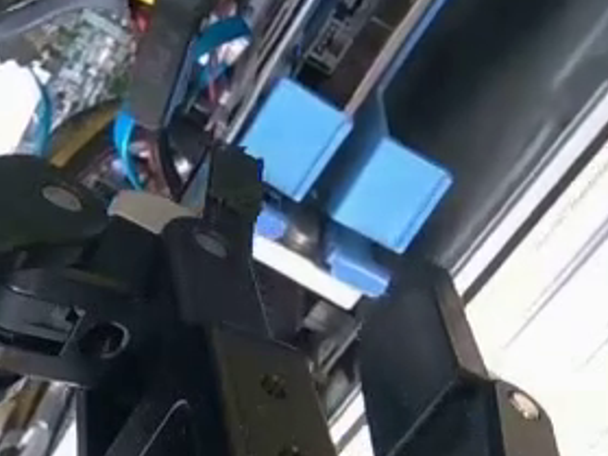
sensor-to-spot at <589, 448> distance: 0.464 m
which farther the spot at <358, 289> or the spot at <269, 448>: the spot at <358, 289>
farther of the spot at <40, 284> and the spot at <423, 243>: the spot at <423, 243>
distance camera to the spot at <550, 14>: 0.267 m
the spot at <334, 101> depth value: 0.219 m
